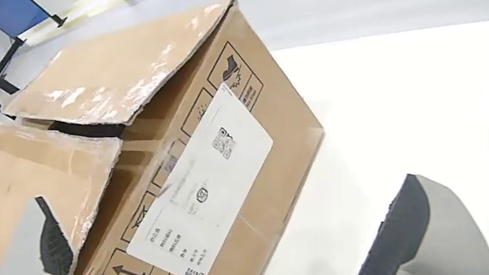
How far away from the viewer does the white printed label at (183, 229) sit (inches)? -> It's about 9.2in away.
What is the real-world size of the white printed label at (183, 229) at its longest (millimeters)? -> About 125mm, I think.
